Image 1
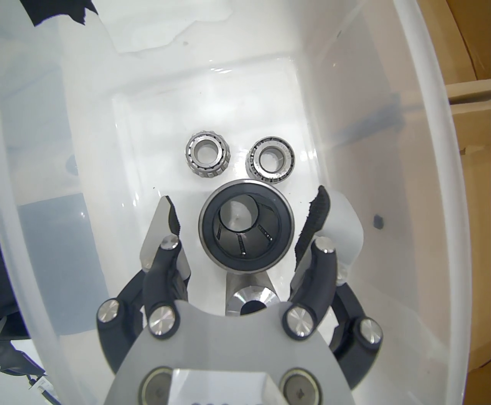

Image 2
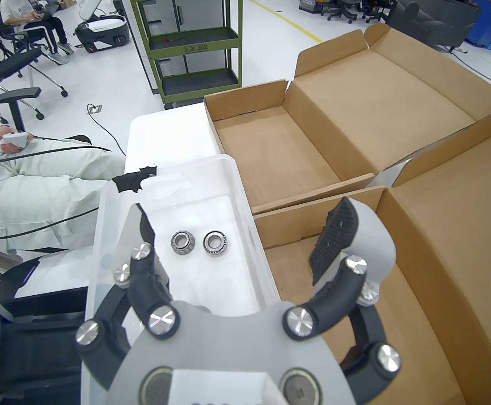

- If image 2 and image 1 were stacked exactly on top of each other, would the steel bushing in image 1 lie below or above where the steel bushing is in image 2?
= above
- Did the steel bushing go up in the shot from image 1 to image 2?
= no
